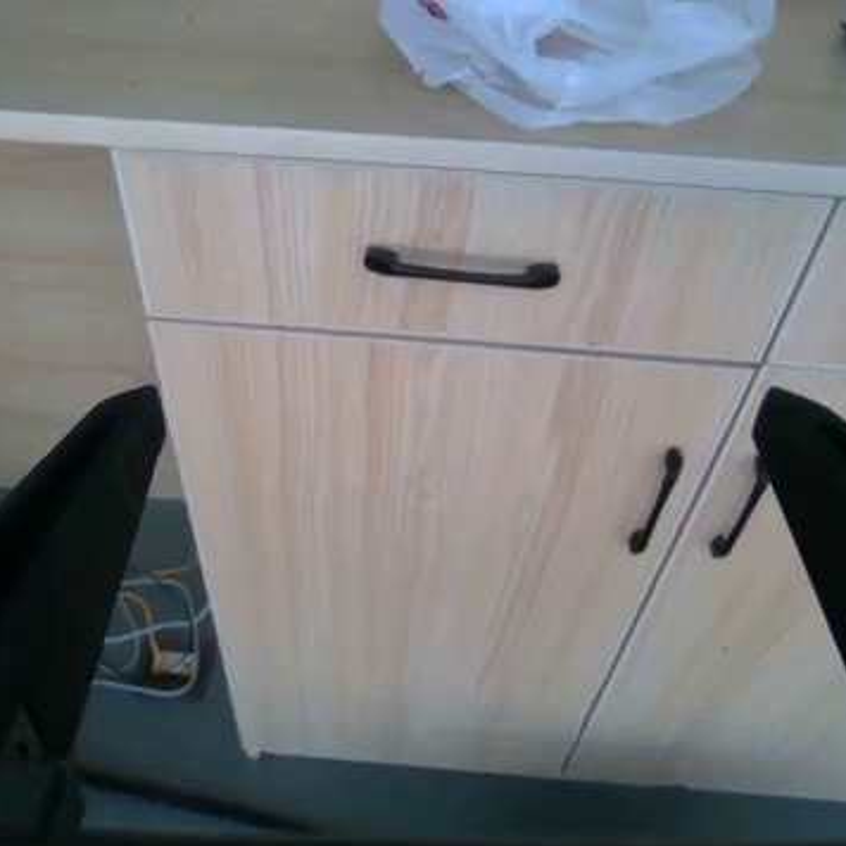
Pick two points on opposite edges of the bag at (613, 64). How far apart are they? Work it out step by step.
Real size ≈ 21.6 cm
Edge pixels: (412, 64), (756, 64)
Apparent size = 756 − 412 = 344 px
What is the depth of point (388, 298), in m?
0.543
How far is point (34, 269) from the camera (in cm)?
111.3
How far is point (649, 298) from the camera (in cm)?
53.1
